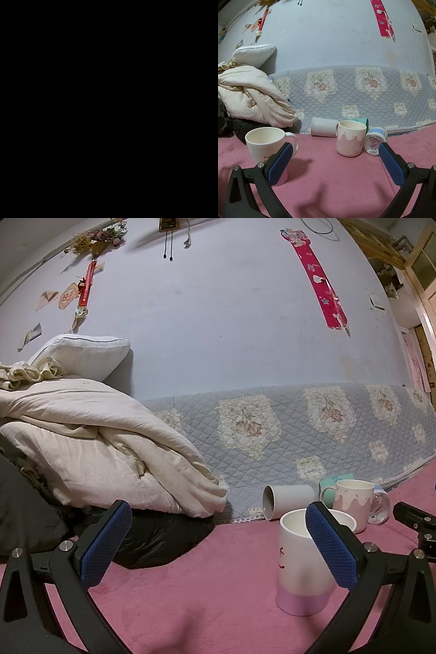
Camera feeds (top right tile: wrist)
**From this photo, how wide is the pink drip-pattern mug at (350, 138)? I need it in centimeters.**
8 cm.

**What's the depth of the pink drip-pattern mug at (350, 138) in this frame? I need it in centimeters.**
26 cm.

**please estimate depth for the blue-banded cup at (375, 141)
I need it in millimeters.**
300 mm.

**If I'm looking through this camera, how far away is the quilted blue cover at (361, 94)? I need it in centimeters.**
53 cm.

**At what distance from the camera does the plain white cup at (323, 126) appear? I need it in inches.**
15 in.

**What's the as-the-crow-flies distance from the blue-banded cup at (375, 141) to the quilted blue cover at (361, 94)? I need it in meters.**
0.30 m.

